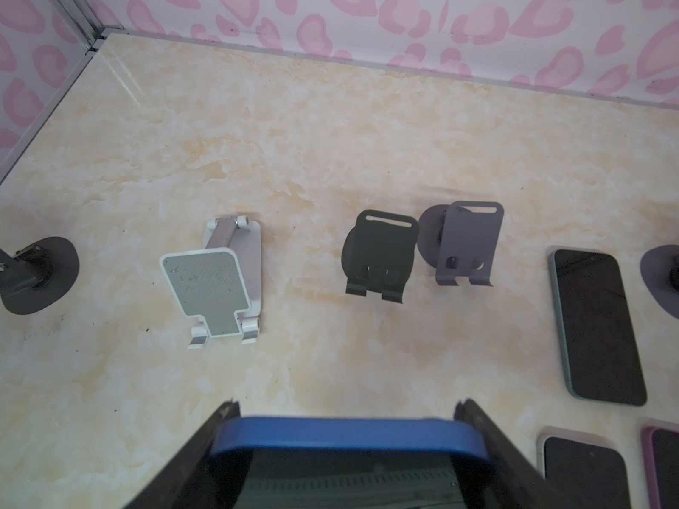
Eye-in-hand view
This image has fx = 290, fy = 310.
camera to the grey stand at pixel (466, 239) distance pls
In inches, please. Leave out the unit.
11.4
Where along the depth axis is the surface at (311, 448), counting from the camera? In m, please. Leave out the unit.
0.068
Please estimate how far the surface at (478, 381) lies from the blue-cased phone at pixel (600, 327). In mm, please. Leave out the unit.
140
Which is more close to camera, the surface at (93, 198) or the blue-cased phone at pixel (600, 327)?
blue-cased phone at pixel (600, 327)
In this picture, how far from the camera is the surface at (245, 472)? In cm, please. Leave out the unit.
7.6
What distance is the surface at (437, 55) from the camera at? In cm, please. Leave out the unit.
44.3
